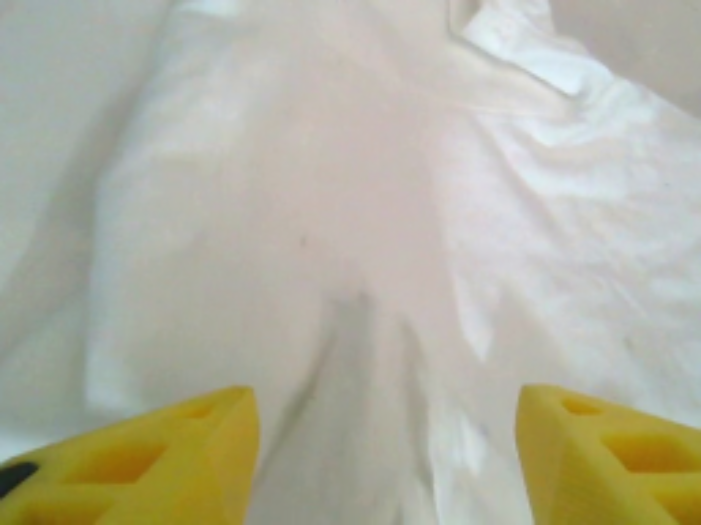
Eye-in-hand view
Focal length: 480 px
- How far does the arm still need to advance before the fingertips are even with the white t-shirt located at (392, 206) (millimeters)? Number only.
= 112
